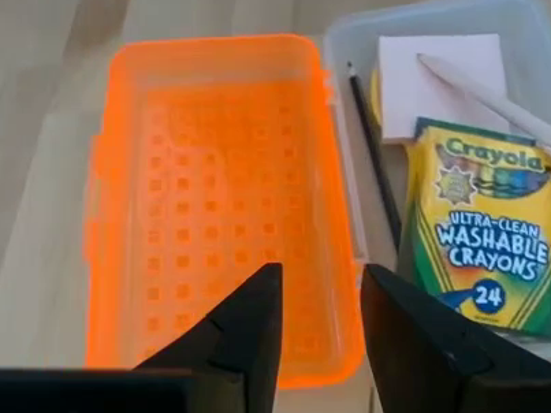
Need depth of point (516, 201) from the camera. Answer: approx. 0.217 meters
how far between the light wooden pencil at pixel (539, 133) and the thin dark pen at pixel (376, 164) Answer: approx. 0.088 meters
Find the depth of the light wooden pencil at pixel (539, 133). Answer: approx. 0.229 meters
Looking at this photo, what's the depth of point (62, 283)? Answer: approx. 0.283 meters
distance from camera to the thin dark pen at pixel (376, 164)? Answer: approx. 0.271 meters
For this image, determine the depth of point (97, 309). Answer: approx. 0.234 meters
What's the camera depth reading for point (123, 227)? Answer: approx. 0.268 meters
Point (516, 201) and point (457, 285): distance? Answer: approx. 0.053 meters
